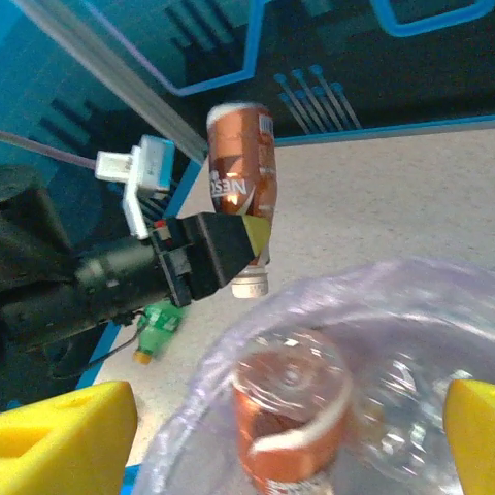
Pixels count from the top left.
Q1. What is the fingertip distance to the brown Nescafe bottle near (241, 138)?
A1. approx 272 mm

